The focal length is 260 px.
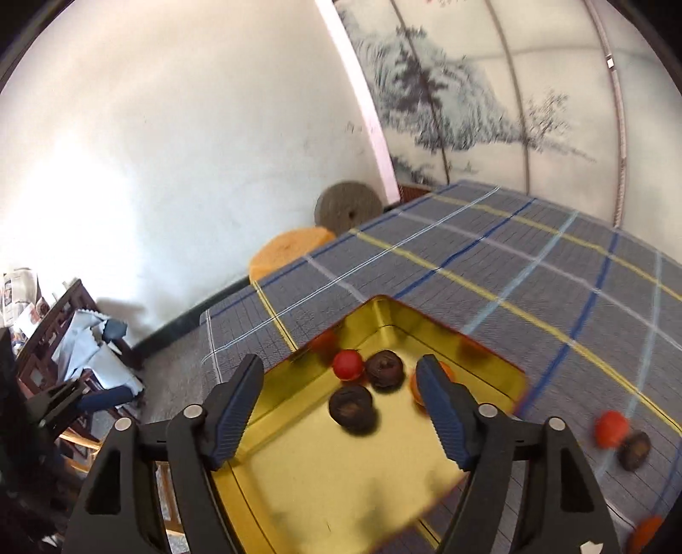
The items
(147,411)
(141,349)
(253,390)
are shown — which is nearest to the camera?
(253,390)

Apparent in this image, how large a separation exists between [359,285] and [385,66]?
1.44 m

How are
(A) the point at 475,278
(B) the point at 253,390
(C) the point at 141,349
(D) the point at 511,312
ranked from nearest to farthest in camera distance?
1. (B) the point at 253,390
2. (D) the point at 511,312
3. (A) the point at 475,278
4. (C) the point at 141,349

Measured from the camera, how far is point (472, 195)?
0.52 m

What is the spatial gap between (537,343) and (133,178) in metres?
1.79

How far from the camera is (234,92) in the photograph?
1.10m

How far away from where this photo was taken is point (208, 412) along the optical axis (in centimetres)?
7.0

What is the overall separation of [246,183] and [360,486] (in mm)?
1579

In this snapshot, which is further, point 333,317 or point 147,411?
point 147,411

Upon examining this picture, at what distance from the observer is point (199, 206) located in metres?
1.34

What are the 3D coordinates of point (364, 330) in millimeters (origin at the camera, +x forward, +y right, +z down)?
(279, 27, 43)

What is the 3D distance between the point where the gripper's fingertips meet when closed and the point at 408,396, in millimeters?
126

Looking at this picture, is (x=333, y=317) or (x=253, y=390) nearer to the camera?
(x=253, y=390)

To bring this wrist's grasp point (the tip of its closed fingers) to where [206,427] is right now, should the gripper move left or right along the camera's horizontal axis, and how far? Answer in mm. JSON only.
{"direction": "left", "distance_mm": 41}

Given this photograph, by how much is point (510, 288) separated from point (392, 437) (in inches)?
8.88

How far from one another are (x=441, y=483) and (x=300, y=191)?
1.65 metres

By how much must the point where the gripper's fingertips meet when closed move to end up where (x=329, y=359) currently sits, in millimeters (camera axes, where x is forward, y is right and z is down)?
(140, -11, 36)

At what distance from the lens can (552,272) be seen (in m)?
0.27

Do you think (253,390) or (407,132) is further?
(407,132)

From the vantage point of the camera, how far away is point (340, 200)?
1.60 m

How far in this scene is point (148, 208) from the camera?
119.7 cm

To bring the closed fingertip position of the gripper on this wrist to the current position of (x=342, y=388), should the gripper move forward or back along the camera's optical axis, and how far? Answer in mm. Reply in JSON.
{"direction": "forward", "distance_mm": 87}

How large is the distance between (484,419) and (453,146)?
1.38m

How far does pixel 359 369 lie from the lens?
0.24 meters

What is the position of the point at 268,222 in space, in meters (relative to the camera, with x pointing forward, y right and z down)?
(1.578, -0.448, -0.428)

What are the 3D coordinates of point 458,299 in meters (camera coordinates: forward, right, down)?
(0.295, 0.144, 0.011)
